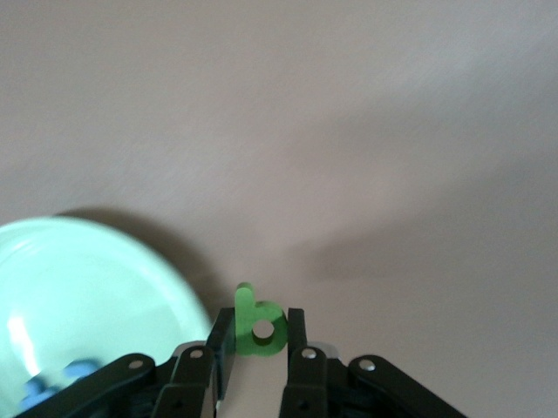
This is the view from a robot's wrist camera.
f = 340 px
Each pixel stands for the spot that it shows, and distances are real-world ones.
<question>Tell me how far it is between the spot at 323,46 and the spot at 387,22.</question>
<answer>4.0 cm</answer>
<question>Estimate the camera's range to the spot at 183,322.</question>
<answer>23.3 cm</answer>
<question>How far is the spot at 85,276 from where the picture was taken?</question>
<answer>23.4 cm</answer>
<question>Tell me whether the spot at 387,22 is closer to the camera than the spot at 418,339.</question>
<answer>yes</answer>
<question>Distance of the spot at 323,46 from the lens?</question>
<answer>20.3 cm</answer>
<question>Let me know the depth of the spot at 45,173.</question>
<answer>22.8 cm</answer>
<question>How far do you reckon the spot at 418,339 is from the spot at 85,276?</question>
<answer>23.5 cm</answer>
